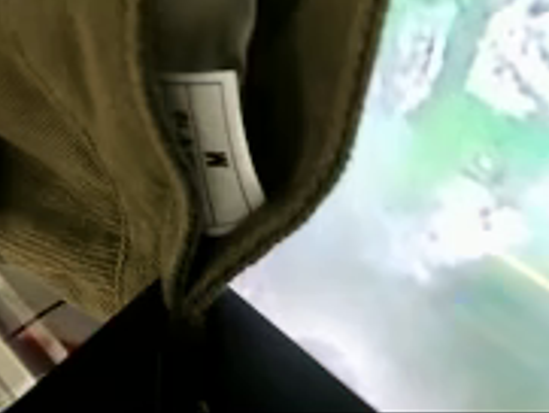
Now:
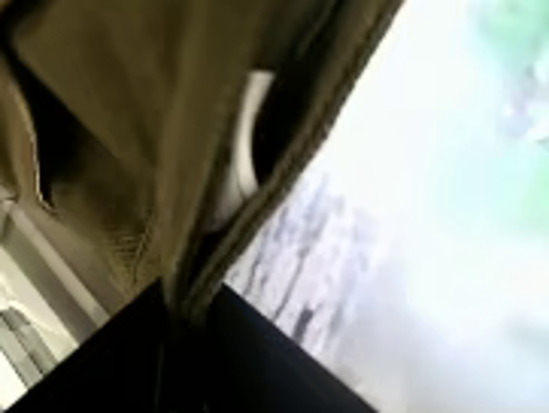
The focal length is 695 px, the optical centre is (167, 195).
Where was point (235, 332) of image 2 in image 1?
on the gripper
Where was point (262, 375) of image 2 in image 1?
on the gripper
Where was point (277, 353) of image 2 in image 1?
on the gripper
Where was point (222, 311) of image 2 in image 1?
on the gripper
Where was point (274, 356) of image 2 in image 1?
on the gripper
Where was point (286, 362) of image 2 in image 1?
on the gripper
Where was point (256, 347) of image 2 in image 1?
on the gripper
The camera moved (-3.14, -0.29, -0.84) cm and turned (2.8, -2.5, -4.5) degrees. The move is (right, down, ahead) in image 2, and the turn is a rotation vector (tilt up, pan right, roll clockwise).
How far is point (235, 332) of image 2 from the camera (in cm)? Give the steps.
Match in image 1: it moves with the camera, so can't triangulate
Estimated depth ≈ 13.3 cm
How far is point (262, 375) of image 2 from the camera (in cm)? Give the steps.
Match in image 1: it moves with the camera, so can't triangulate
Estimated depth ≈ 11.5 cm
